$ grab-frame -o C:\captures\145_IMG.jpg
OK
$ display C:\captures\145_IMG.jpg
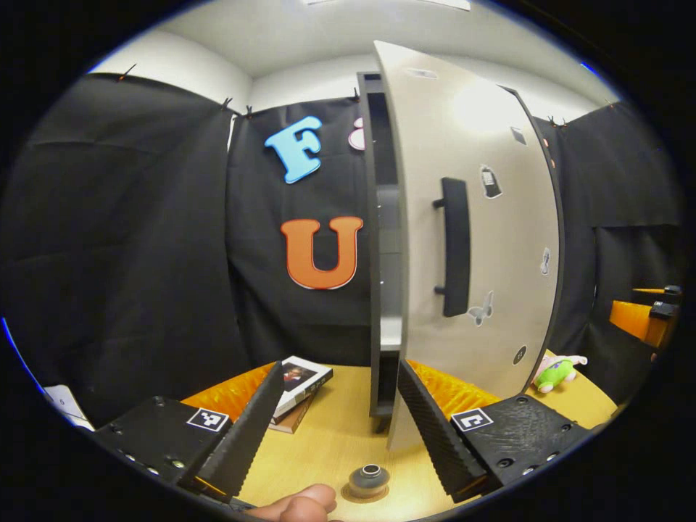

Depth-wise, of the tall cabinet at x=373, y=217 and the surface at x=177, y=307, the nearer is the tall cabinet at x=373, y=217.
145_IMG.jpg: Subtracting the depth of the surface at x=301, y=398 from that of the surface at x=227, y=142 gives 30.0 cm.
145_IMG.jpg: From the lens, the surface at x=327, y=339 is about 83.3 cm away.
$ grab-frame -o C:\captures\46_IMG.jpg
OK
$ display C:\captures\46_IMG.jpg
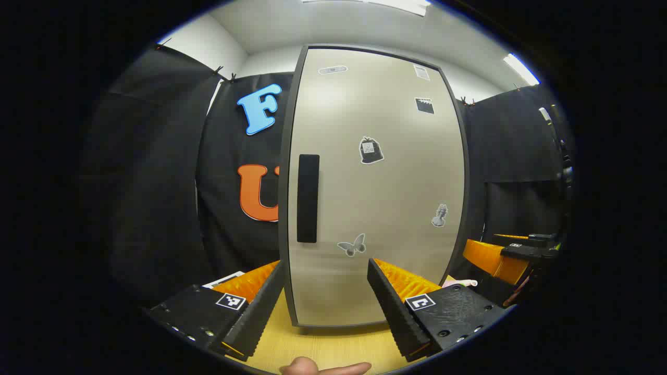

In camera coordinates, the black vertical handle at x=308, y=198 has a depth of 25.7 cm.
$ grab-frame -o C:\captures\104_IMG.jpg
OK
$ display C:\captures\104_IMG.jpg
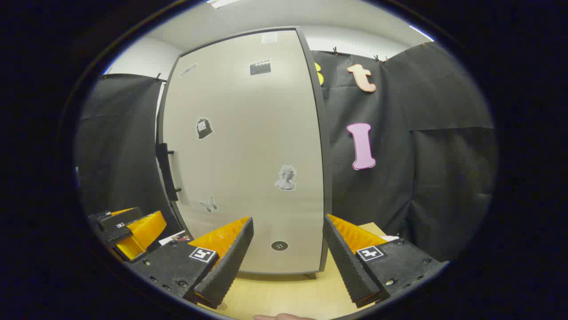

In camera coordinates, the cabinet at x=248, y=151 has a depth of 25.9 cm.
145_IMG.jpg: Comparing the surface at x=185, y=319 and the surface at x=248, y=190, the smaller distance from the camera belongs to the surface at x=185, y=319.
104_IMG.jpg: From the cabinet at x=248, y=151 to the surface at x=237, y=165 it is 3.8 cm.
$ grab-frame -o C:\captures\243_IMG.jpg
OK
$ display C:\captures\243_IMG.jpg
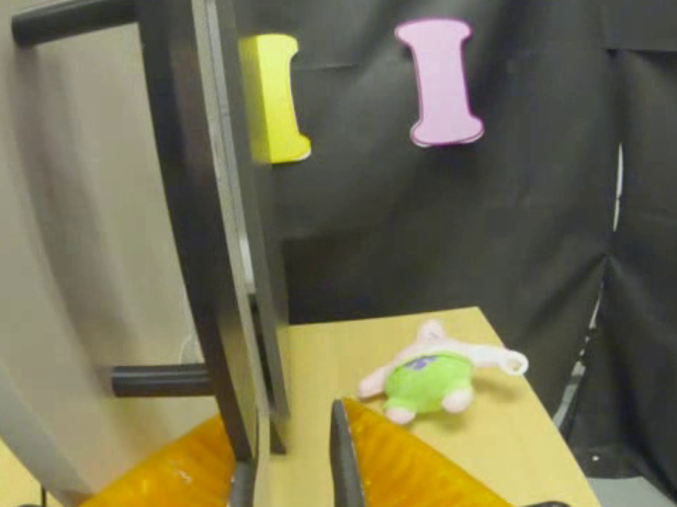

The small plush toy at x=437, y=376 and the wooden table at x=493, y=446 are 13.3 cm apart.
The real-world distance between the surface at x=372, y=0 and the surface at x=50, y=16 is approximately 89.6 cm.
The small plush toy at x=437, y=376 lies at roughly 52.1 cm from the camera.
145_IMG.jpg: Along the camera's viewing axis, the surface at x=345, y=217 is 81.9 cm out.
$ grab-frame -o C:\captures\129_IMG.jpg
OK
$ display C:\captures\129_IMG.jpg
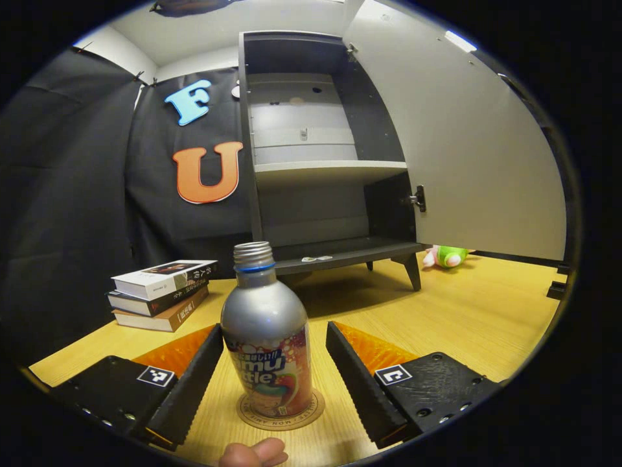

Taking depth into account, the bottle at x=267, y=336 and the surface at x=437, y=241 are 37.1 cm apart.
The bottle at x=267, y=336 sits 11.0 cm from the camera.
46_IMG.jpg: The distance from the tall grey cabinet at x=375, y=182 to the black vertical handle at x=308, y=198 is 11.1 cm.
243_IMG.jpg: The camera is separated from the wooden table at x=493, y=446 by 49.7 cm.
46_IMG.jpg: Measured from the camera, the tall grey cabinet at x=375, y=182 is 26.3 cm away.
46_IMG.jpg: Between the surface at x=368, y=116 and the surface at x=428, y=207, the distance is 21.4 cm.
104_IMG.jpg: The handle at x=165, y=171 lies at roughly 22.3 cm from the camera.
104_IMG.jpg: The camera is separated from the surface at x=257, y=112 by 24.9 cm.
